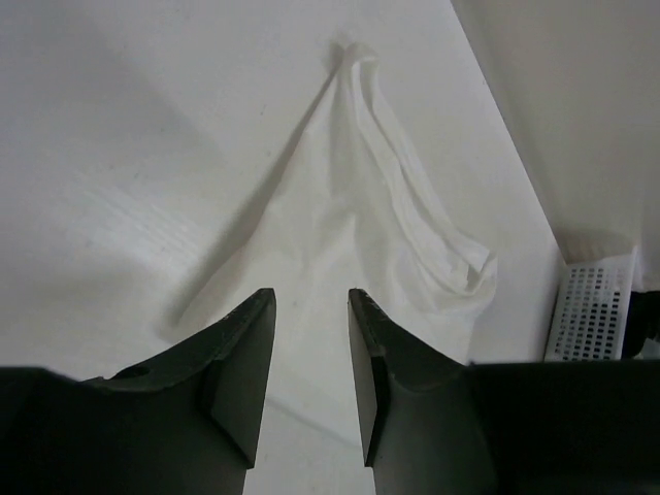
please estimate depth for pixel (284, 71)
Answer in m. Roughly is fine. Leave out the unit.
0.24

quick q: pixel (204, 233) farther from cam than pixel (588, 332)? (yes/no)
No

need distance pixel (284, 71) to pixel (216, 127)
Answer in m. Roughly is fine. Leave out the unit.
0.06

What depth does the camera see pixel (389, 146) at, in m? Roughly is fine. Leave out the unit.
0.32

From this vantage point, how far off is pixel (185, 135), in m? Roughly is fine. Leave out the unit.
0.20

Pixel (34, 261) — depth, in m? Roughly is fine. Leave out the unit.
0.16

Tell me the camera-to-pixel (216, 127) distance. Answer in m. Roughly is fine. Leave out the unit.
0.21

